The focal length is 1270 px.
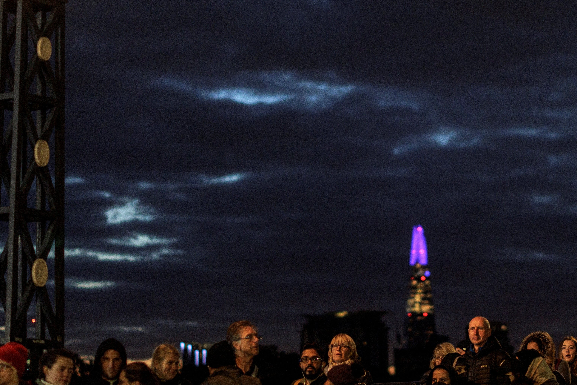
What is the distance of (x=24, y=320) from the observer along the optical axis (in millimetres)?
9984

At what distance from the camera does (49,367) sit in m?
8.08

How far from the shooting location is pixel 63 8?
1025cm

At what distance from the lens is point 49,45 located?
10129mm

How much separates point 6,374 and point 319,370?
291 cm

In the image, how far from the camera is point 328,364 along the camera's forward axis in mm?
10133

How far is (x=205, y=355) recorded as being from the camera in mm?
16689

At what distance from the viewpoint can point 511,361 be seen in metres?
10.4

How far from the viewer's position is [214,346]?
1017cm

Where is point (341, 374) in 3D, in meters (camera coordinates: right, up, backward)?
(0.41, -1.39, -9.67)

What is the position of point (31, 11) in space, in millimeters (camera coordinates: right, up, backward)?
(-1972, 1393, -10068)

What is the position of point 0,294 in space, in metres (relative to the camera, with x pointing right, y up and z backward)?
(-2.22, -0.79, -10.08)

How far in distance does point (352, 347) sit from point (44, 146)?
2.85 m

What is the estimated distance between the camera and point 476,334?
10870mm
